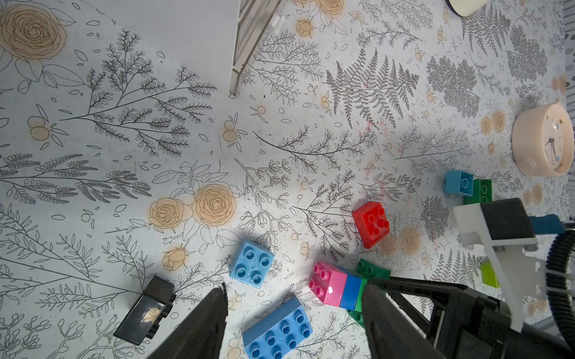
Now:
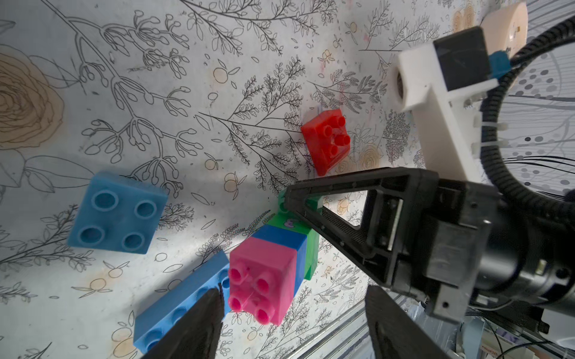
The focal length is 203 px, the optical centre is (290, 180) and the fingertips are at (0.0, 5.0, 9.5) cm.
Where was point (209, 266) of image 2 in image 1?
[286, 306]
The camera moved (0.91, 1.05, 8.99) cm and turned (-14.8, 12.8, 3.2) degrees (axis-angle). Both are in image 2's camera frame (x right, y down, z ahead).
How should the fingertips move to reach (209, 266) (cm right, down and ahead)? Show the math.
Match in image 1: (286, 306)
Lens distortion: small
Corrected for the turn = (286, 306) rotated by (14.8, -12.8, -3.2) degrees = (248, 245)
Parallax in x = 248 − 209 = 39 px
Pixels from centre = 248 − 290 = -42 px
Depth = (focal length × move right − pixels from centre × move ahead) / parallax = (203 × 0.91 − (-42) × 8.99) / 39 = (184.73 − (-377.58)) / 39 = 562.31 / 39 = 14.4 cm
Right of the camera ≈ -5.8 cm
Down from the camera ≈ 5.7 cm
From the fingertips = (right, down, depth) − fingertips = (-5.8, 5.7, 14.4) − (0.0, 5.0, 9.5) = (-5.8, 0.7, 4.9) cm
Would closing now pinch that exact spot? no
